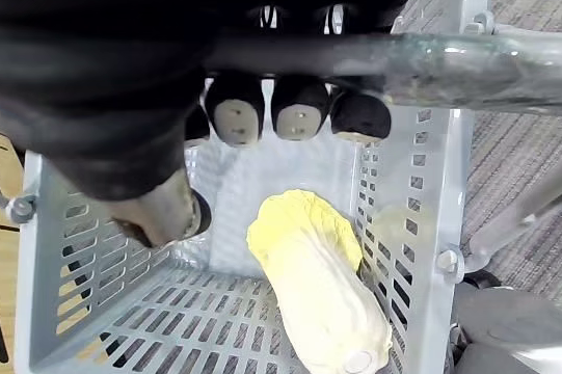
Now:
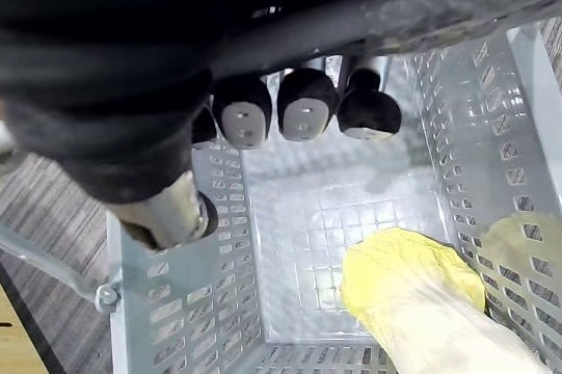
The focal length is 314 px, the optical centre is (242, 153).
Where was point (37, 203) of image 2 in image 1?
hidden
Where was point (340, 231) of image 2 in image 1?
hidden
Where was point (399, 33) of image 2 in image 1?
on the gripper
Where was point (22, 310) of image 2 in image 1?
hidden
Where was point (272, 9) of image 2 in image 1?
on the gripper
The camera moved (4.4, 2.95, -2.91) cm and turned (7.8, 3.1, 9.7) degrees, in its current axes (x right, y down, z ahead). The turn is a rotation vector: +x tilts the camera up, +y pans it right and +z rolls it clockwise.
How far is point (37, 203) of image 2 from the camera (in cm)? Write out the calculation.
Match in image 1: hidden, so can't triangulate
Depth by eye ≈ 100.1 cm
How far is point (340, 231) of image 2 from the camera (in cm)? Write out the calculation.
Match in image 1: hidden, so can't triangulate
Depth by eye ≈ 34.2 cm
